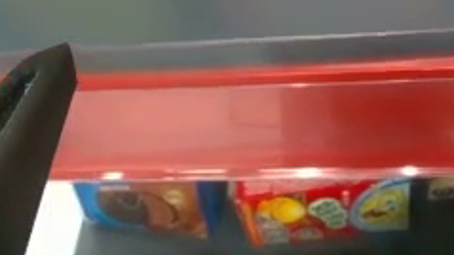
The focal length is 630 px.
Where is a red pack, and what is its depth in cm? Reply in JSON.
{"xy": [291, 208], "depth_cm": 54.5}
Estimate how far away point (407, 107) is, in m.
0.202
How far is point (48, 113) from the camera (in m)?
0.114
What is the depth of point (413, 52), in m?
0.201
